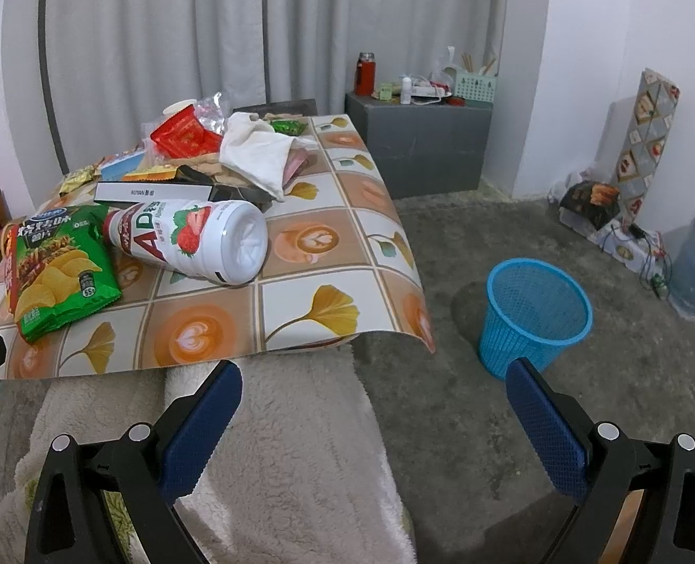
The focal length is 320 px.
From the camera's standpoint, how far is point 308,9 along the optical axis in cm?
87.7

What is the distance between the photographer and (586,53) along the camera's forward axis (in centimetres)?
84.8

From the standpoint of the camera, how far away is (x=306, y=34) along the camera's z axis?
0.95 metres

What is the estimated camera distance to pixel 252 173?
330 millimetres

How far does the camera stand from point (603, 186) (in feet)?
3.27

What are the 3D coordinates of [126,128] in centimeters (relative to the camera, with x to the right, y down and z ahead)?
(-92.3, -61.6, 99.8)

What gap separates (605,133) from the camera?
3.710 feet

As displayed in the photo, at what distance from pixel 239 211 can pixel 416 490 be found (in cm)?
59.4

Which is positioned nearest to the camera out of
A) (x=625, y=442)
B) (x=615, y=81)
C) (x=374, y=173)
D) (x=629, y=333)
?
(x=625, y=442)

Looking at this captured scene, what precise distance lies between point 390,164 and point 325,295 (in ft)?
3.51

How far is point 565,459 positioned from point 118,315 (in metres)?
0.30

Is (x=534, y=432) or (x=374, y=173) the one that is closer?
(x=534, y=432)

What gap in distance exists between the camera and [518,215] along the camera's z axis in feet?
4.05

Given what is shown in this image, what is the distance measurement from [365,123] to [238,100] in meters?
0.49

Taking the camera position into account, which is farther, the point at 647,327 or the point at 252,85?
the point at 252,85

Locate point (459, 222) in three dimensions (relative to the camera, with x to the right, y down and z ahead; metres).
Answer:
(0.430, -0.228, 1.188)

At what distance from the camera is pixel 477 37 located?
3.757 ft

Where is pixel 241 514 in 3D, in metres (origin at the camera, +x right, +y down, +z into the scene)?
(-0.061, 0.127, 0.138)

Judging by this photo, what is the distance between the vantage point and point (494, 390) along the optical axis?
2.244ft

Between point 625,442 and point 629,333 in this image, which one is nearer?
point 625,442

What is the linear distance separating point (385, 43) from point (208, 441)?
1.49 m

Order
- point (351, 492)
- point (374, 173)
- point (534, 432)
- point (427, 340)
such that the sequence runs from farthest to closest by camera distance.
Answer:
point (374, 173)
point (427, 340)
point (351, 492)
point (534, 432)

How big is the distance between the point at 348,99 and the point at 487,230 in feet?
2.54
